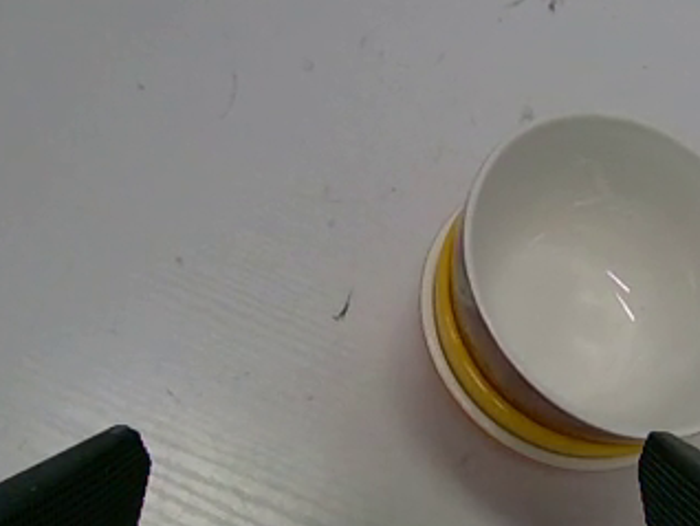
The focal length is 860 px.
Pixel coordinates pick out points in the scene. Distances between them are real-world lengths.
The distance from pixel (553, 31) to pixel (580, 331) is seven inches.
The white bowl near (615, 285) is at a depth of thirteen inches.
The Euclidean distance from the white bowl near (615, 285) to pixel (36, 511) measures ten inches.
